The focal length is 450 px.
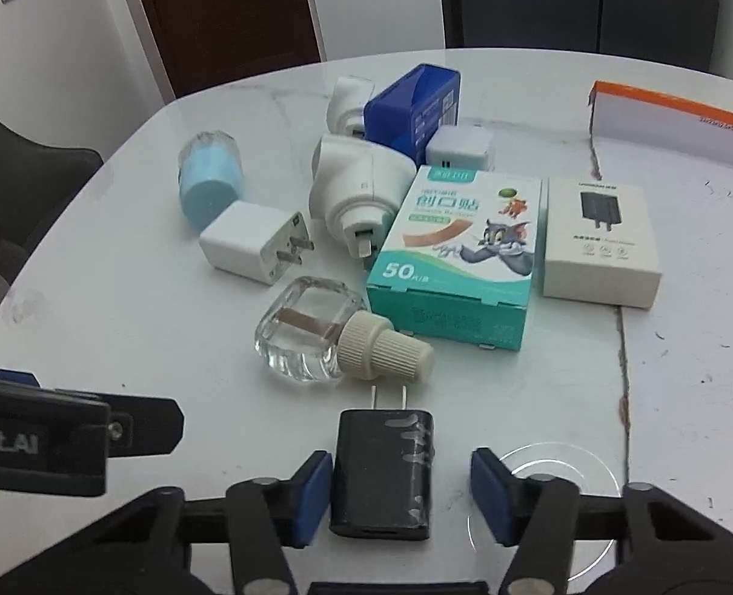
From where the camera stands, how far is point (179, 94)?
2172 mm

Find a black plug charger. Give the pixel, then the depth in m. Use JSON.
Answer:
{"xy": [385, 473], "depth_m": 0.145}

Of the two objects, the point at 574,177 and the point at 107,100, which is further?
the point at 107,100

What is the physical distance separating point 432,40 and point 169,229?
1.095m

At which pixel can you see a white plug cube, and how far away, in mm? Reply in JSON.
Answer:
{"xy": [254, 243], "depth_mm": 235}

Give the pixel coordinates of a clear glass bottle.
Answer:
(314,339)

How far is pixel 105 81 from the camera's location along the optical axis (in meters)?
1.687

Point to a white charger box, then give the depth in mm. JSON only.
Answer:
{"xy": [602, 243], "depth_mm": 194}

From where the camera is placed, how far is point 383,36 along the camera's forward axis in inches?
44.13

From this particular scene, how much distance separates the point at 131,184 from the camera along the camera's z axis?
389 mm

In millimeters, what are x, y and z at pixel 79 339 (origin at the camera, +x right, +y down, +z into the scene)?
(-188, 21, 252)

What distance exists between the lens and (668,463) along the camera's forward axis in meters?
0.141

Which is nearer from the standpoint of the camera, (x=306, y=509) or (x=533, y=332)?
(x=306, y=509)

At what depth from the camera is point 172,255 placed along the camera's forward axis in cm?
28.9

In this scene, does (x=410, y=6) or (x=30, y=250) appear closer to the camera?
(x=30, y=250)

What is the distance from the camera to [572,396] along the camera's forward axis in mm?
172

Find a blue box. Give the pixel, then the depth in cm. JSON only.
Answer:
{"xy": [414, 109], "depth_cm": 25.3}

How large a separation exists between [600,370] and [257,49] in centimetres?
229.1

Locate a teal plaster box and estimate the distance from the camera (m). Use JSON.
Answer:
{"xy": [457, 255], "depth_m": 0.196}

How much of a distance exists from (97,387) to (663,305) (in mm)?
308

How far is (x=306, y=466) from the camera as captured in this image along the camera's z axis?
0.395 ft

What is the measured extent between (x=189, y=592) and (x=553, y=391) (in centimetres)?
16.4

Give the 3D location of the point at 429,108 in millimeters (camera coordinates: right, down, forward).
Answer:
(38, -122, 269)
